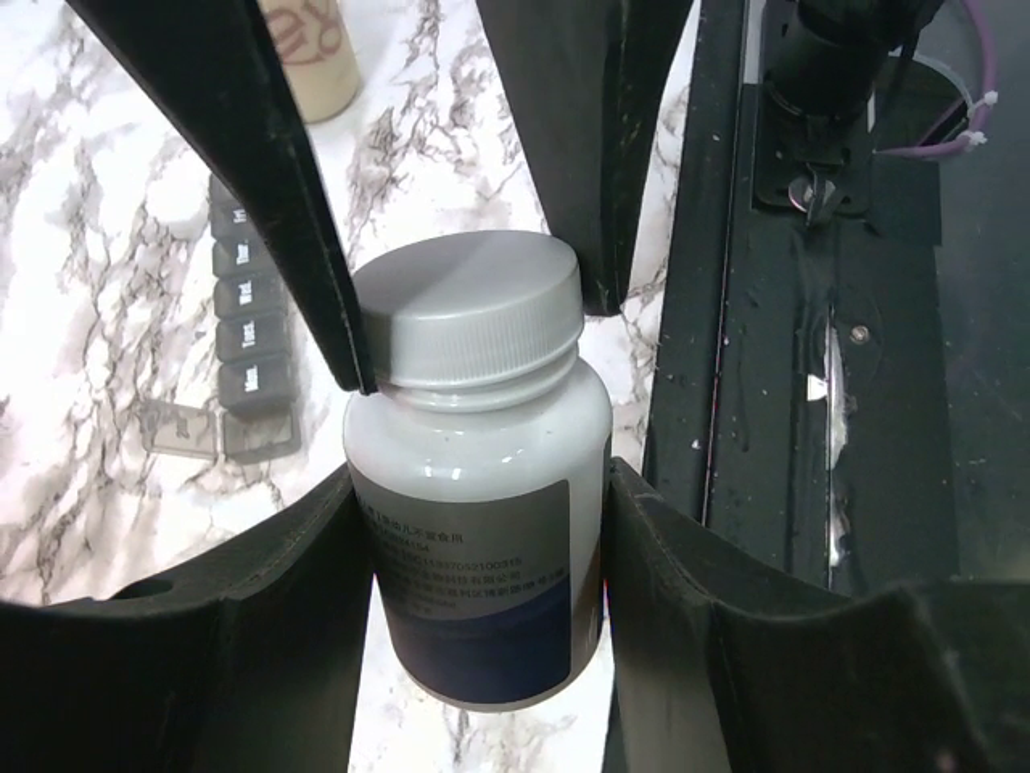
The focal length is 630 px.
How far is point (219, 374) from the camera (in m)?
0.349
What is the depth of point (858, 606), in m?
0.040
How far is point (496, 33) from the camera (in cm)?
9.8
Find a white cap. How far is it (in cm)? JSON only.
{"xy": [467, 310], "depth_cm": 9.2}
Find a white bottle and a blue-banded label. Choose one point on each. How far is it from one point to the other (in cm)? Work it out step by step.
White bottle: at (480, 443), depth ≈ 10.0 cm
Blue-banded label: at (473, 572), depth ≈ 10.8 cm
Gap across the image ≈ 2.3 cm
Depth gap = 10.8 − 10.0 = 0.8 cm
Total distance = √(gap across the image² + depth gap²) = √(2.3² + 0.8²) = 2.4 cm
